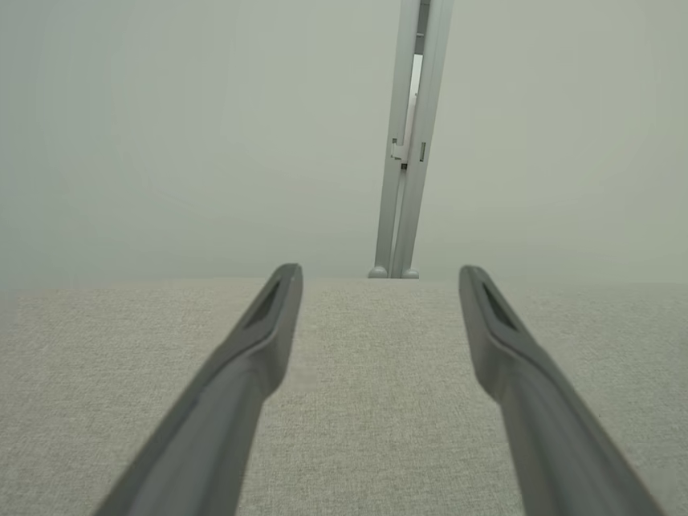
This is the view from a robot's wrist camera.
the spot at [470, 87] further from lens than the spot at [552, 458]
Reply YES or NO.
YES

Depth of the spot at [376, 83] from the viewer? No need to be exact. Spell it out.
sixty-nine centimetres

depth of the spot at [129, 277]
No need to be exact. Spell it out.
seventy-eight centimetres

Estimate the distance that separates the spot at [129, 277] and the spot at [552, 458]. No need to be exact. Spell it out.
eighty-five centimetres

